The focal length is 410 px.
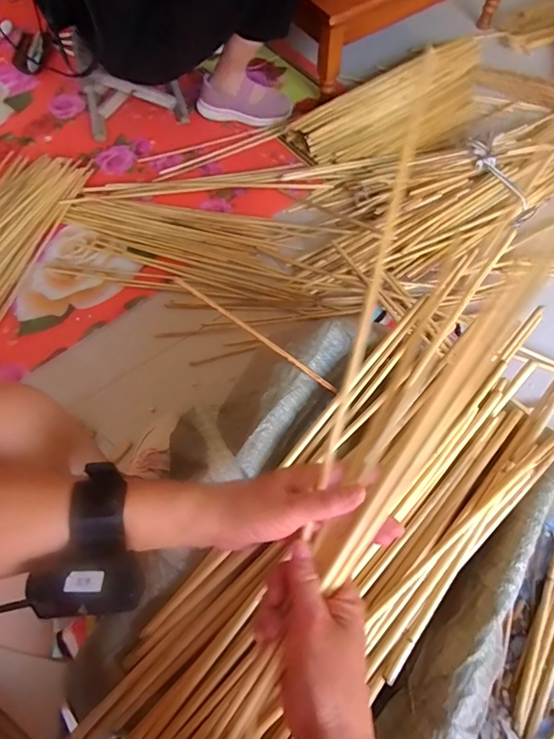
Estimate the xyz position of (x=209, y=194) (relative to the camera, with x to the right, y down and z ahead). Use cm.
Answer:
(-17.5, -45.1, 105.2)

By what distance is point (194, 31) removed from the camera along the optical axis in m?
0.871

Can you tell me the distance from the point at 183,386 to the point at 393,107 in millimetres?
891

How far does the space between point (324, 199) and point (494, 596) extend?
0.888 m

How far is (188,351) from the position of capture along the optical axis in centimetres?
86.9

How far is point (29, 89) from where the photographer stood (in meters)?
1.230

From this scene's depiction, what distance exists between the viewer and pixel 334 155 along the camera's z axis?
41.07 inches

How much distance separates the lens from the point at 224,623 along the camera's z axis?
1.404 ft

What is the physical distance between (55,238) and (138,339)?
36.2 cm

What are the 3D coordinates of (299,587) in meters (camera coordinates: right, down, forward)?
(0.016, 0.154, 0.289)

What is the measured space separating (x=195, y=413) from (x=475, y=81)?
122.0 centimetres

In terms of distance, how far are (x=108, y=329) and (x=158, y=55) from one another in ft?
2.056

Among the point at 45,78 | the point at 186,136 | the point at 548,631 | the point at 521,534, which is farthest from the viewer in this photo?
the point at 45,78

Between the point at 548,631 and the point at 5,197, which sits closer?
the point at 548,631

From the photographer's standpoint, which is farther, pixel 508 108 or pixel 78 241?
pixel 508 108

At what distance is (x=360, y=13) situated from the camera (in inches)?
38.17

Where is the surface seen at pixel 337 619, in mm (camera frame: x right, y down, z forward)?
(42, 172, 281)

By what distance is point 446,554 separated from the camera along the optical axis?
440 mm

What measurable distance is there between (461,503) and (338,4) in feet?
3.647

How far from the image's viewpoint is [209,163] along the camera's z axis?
108.0 centimetres

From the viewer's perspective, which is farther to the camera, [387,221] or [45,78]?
[45,78]

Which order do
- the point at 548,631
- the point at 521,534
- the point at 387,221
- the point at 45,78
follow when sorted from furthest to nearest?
the point at 45,78 > the point at 387,221 > the point at 548,631 > the point at 521,534

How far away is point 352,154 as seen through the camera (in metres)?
1.047
